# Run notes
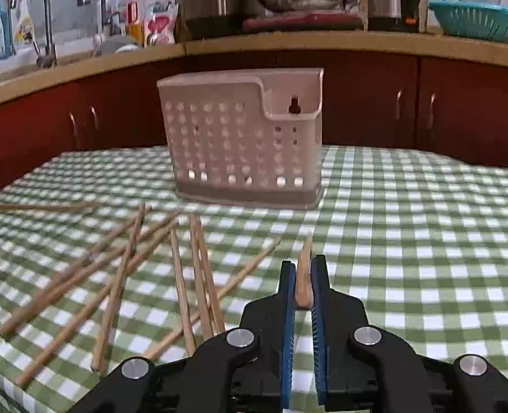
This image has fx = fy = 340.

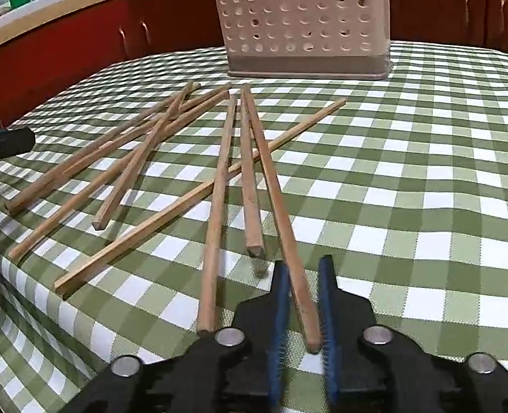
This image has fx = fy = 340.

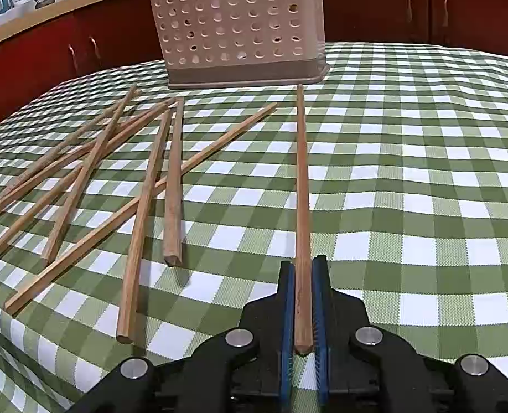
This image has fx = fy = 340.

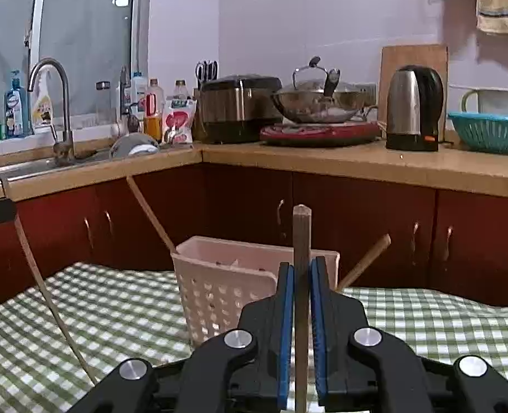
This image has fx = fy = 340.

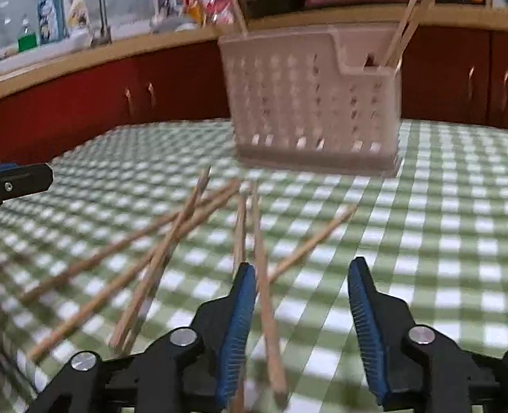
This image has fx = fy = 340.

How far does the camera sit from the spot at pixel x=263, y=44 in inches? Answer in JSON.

{"answer_in": 12.0}

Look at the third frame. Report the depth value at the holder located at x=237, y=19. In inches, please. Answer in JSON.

{"answer_in": 11.5}

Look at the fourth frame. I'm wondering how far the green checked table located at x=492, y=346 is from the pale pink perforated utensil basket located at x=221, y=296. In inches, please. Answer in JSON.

{"answer_in": 14.3}

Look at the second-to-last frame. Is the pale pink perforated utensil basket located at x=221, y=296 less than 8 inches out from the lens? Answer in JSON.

{"answer": false}

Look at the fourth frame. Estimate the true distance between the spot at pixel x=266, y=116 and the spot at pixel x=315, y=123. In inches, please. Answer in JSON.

{"answer_in": 10.0}

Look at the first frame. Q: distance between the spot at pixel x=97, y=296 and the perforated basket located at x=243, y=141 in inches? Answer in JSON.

{"answer_in": 8.4}

